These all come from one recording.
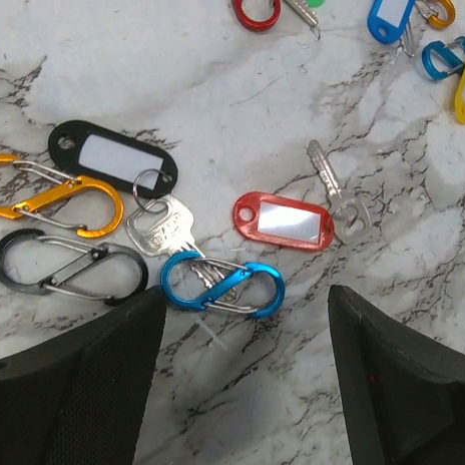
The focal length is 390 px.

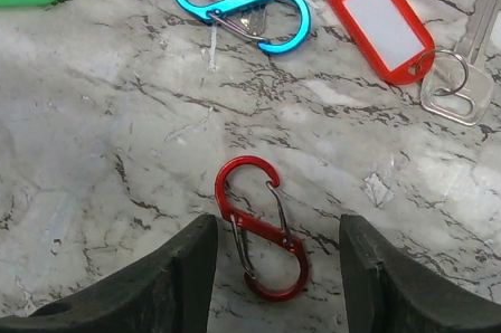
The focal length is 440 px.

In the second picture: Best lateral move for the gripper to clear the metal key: left.
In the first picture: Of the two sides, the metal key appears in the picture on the right.
